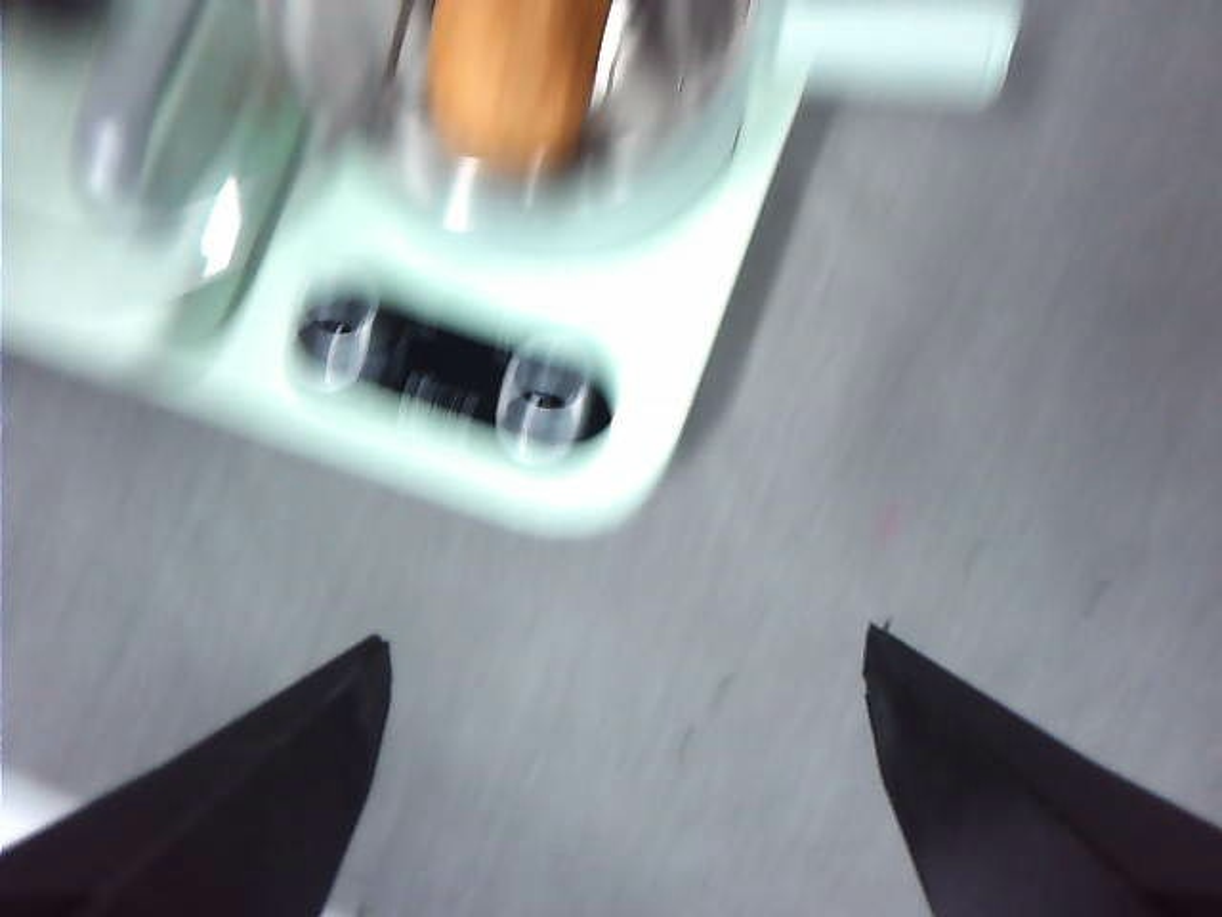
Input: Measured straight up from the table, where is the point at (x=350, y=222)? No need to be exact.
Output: 2 inches
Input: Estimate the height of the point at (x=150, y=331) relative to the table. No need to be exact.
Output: 3 inches
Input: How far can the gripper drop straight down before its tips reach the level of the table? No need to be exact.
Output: 10 inches
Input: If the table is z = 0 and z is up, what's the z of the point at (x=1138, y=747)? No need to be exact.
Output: 0 inches
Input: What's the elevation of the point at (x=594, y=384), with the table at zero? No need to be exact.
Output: 2 inches
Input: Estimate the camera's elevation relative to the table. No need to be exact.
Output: 15 inches
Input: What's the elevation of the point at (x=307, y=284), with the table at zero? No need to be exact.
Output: 3 inches
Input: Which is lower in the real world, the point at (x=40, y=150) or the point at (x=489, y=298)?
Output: The point at (x=489, y=298)
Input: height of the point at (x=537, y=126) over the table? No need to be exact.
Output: 5 inches
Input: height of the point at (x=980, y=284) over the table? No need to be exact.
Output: 0 inches
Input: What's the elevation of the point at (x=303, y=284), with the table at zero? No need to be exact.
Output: 3 inches
